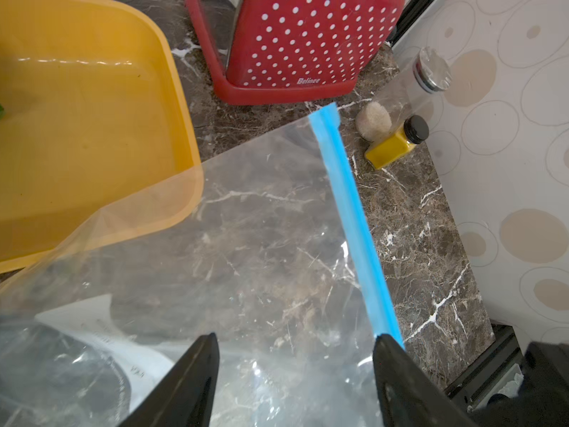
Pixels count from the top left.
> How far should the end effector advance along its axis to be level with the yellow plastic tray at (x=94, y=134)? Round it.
23 centimeters.
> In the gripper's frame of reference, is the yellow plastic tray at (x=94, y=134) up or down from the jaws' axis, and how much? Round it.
Up 4 centimeters.
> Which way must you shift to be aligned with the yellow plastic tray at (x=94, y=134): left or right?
left
